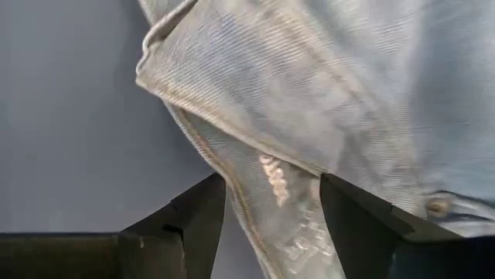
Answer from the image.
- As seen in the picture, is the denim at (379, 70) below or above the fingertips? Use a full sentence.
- In the picture, the denim at (379, 70) is above the fingertips.
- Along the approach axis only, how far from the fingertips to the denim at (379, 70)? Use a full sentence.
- Ignoring sideways offset, the denim at (379, 70) is ahead of the fingertips along the approach axis by 2.7 cm.
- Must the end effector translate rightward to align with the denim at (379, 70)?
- yes
